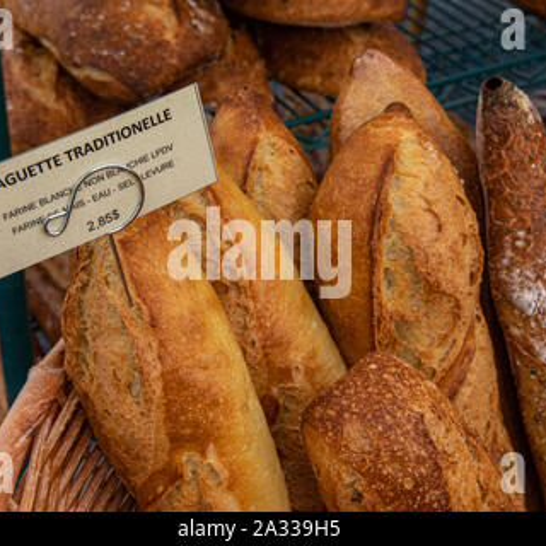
In camera coordinates, the price label holder has a depth of 548 mm.
In camera coordinates, the crusty baguette at (413, 265) has a depth of 636 mm.
In camera coordinates, the point at (340, 173) has a depth of 652 mm.
In camera coordinates, the point at (386, 289) has a depth of 641 mm.
In camera coordinates, the point at (405, 442) has a depth of 568 mm.
In camera coordinates, the point at (38, 394) has a depth of 615 mm.
